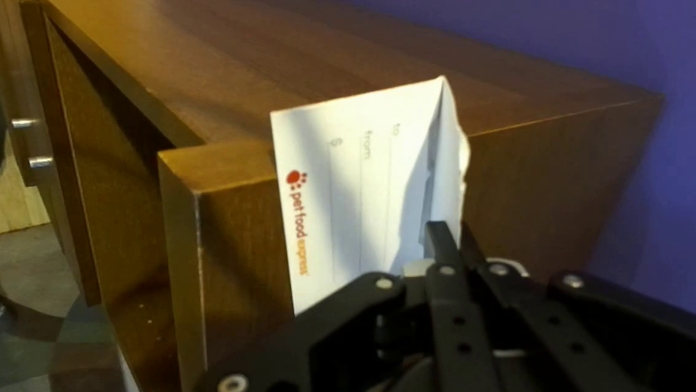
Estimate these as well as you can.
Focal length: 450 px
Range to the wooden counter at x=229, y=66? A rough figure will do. ~27 cm
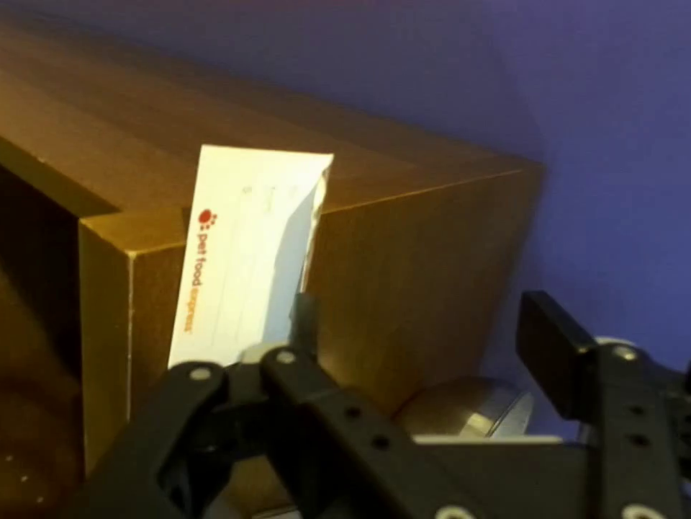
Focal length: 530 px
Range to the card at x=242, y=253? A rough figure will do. ~20 cm
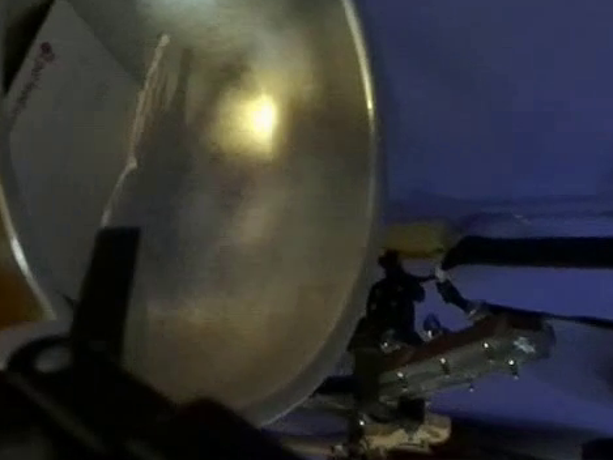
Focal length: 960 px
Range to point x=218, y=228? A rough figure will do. ~35 cm
